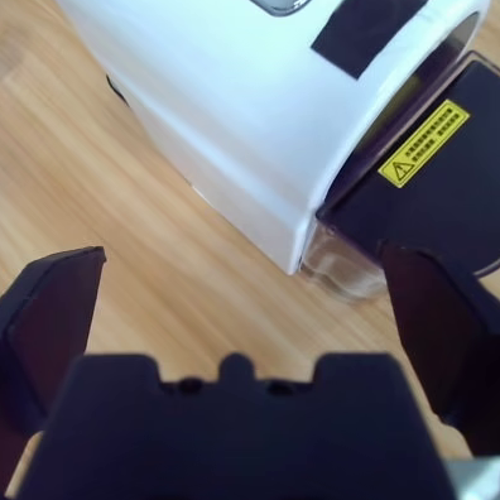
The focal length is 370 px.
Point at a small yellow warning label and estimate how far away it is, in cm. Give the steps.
Pixel: (450, 116)
Opposite edges: (389, 180), (459, 107)
Span in pixels = sqrt((459 - 389)**2 + (180 - 107)**2) = 101 px
Real span ~ 4.6 cm
Depth = focal length * real span / span in pixels = 370 * 4.6 / 101 = 16.9 cm
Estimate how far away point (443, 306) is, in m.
0.090
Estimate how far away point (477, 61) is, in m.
0.168
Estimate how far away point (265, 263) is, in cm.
33.6
